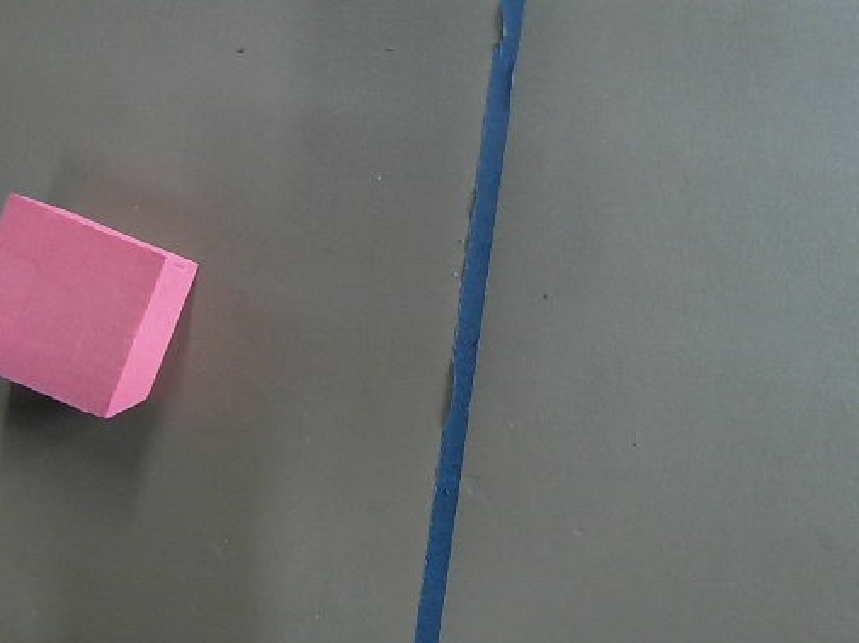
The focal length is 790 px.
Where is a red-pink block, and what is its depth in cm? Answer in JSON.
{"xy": [72, 305], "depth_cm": 27.3}
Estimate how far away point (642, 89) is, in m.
0.32
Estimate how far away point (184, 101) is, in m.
0.33
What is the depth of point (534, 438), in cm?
33.0
